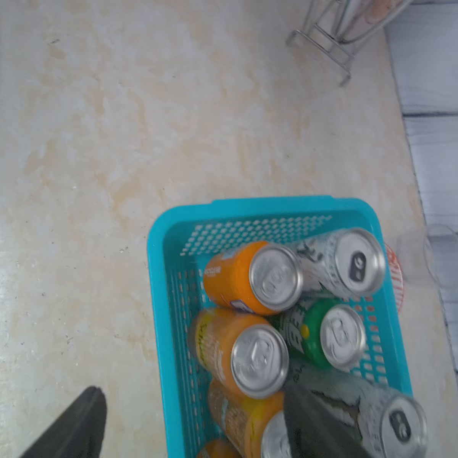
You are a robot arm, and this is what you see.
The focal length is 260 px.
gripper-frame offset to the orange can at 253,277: 4.7 cm right, 3.7 cm down, 12.3 cm forward
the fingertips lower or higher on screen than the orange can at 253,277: lower
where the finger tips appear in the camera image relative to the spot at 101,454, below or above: above
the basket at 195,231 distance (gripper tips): 16.2 cm
